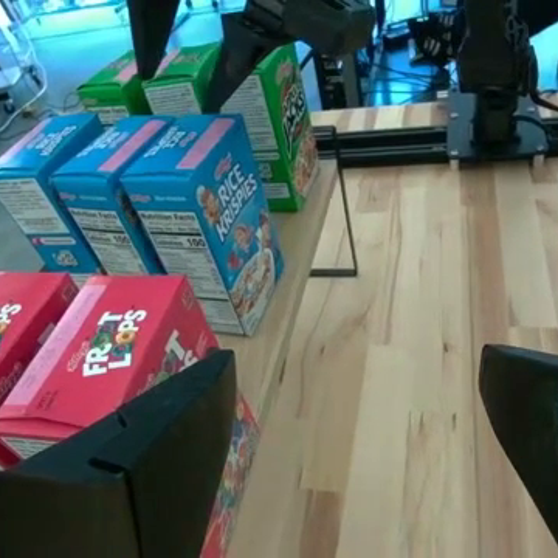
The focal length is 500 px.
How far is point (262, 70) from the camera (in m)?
0.342
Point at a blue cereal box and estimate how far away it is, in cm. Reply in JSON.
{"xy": [192, 180], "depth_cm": 25.3}
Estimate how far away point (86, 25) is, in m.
4.736
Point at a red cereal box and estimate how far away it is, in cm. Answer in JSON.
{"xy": [130, 334], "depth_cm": 17.5}
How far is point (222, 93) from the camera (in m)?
0.296
